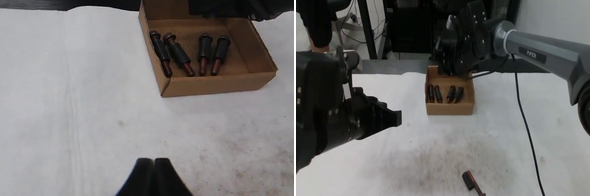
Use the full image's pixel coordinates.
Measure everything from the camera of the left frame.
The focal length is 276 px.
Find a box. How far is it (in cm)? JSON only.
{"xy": [214, 85], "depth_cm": 35.7}
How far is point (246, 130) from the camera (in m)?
0.356
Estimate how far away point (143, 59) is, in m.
0.385
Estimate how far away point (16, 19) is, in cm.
37.7
